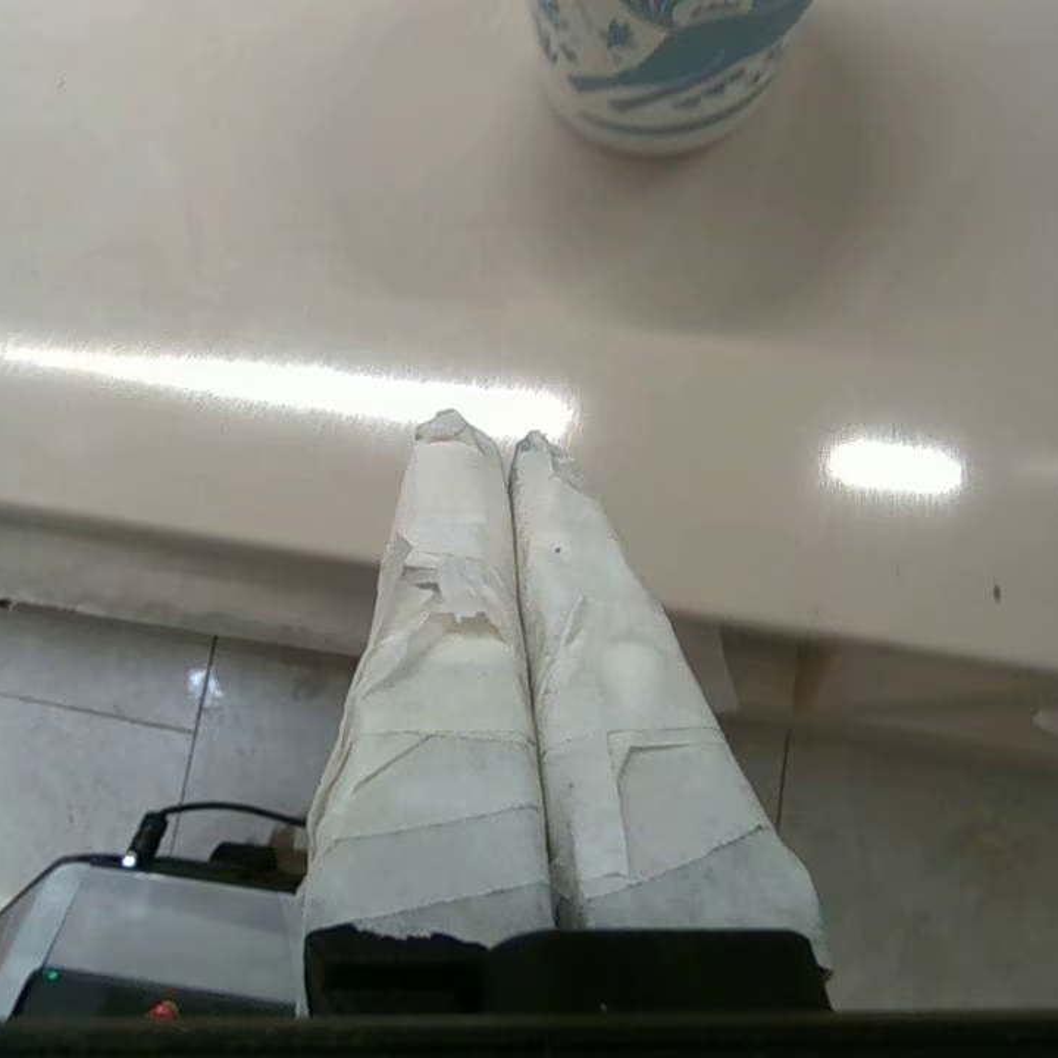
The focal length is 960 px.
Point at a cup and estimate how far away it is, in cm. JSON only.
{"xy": [657, 68], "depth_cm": 18.3}
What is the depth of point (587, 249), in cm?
20.8
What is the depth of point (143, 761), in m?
1.130
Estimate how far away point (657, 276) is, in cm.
20.4
